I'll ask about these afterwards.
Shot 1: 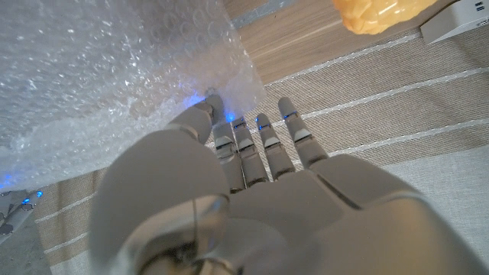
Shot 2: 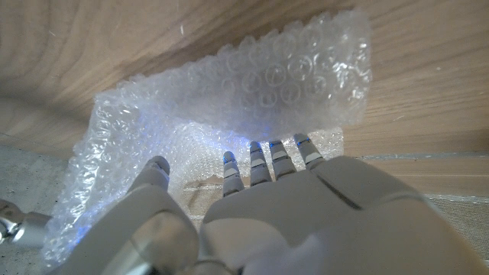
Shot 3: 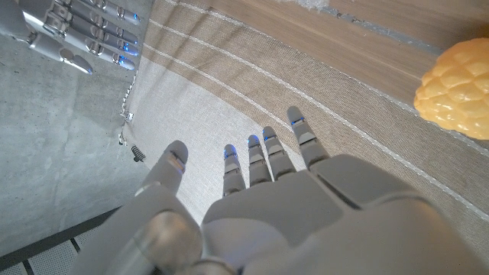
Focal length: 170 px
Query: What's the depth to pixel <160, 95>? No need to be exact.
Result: The picture puts pixel <160, 95> at a depth of 883 millimetres.
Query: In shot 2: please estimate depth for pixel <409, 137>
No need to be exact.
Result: Looking through the camera, pixel <409, 137> is about 147 millimetres away.
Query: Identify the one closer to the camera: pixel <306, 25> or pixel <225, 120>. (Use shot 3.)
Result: Of pixel <225, 120> and pixel <306, 25>, the one nearer the lens is pixel <306, 25>.
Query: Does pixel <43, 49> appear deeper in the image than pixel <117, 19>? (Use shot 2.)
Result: Yes.
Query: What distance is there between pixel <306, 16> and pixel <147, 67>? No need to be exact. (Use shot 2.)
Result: Going straight from pixel <306, 16> to pixel <147, 67> covers 100 millimetres.
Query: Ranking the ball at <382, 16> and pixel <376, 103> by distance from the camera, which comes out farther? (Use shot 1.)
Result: Looking at the ball at <382, 16> and pixel <376, 103>, the one further back is pixel <376, 103>.
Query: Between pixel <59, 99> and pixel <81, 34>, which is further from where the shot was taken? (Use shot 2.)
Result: Of pixel <81, 34> and pixel <59, 99>, the one farther from the camera is pixel <59, 99>.
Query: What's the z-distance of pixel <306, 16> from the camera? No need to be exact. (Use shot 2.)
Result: The picture puts pixel <306, 16> at a depth of 74 millimetres.
